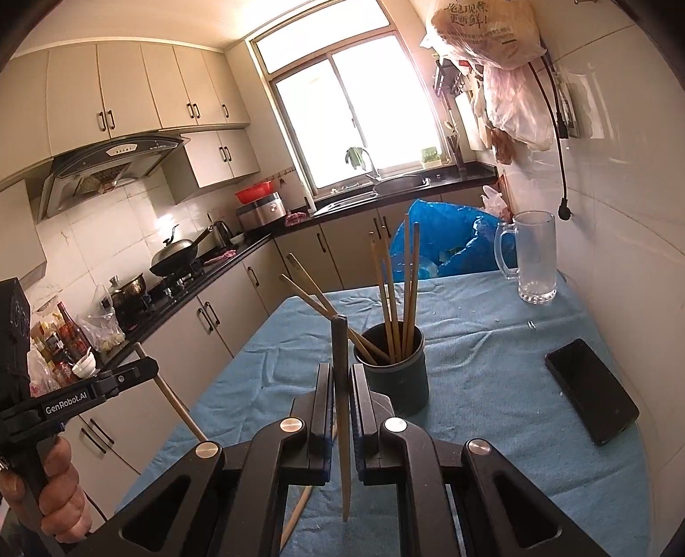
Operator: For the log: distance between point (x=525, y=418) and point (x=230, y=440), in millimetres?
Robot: 409 mm.
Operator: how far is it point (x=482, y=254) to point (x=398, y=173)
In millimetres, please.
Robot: 1539 mm.
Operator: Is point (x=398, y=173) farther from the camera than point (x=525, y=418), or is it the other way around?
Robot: Point (x=398, y=173).
